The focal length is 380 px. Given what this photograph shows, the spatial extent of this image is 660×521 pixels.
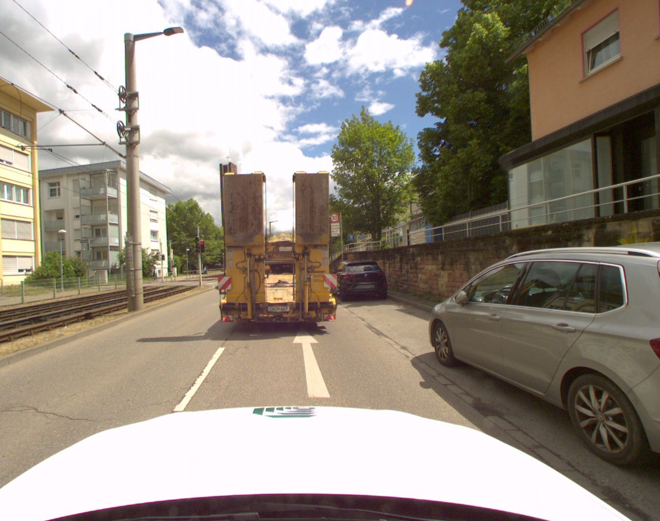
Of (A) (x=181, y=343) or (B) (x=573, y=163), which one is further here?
(B) (x=573, y=163)

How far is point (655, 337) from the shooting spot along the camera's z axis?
2.84 m

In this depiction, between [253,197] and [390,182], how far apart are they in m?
19.4

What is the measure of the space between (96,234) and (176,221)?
751 inches

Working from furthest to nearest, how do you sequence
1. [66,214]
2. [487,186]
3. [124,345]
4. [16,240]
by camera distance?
[66,214] → [16,240] → [487,186] → [124,345]

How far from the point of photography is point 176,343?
7.13 meters

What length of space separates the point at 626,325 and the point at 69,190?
53562 millimetres

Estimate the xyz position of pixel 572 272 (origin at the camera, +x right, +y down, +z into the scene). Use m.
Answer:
(2.03, 0.10, 3.61)

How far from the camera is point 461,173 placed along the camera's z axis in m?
15.9

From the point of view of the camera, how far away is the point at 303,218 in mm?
8259

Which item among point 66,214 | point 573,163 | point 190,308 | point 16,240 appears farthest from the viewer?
point 66,214

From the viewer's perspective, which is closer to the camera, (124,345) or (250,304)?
(124,345)

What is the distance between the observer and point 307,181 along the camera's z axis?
8.27 m

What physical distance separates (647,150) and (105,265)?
44910 mm

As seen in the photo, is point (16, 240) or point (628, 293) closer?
point (628, 293)

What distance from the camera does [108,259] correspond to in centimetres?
4031

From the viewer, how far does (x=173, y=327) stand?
29.3 feet

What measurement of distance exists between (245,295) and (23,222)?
28.2 metres

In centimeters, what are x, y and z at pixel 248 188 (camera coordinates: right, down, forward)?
(-179, -151, 802)

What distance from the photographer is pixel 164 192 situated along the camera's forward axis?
5244 centimetres

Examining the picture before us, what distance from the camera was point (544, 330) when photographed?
12.2ft

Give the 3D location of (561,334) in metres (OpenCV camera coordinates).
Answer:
(1.88, 0.61, 3.49)

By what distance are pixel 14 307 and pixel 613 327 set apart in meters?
20.5
